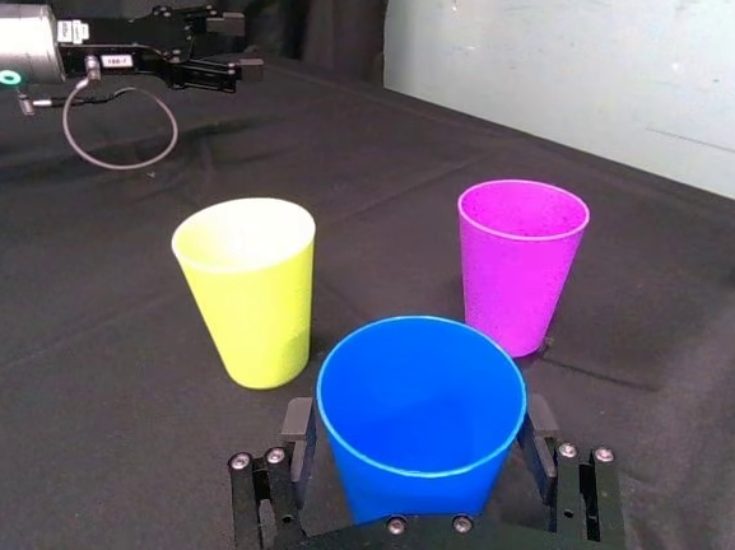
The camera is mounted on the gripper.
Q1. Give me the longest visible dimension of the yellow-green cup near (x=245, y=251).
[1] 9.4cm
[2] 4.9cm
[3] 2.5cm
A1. [1]

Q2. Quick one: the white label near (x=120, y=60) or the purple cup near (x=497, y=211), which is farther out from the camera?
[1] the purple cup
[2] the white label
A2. [2]

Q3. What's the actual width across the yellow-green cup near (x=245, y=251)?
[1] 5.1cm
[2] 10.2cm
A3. [1]

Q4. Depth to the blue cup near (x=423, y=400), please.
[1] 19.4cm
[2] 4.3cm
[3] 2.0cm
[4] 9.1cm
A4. [1]

